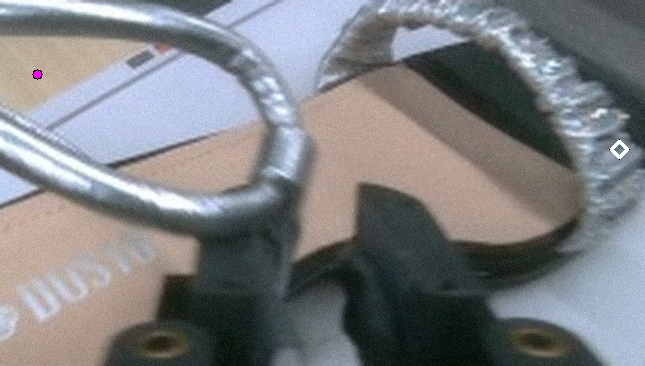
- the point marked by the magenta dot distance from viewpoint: 43.1 centimetres
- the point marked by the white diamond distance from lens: 18.5 centimetres
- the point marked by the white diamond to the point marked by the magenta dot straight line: 37.3 centimetres
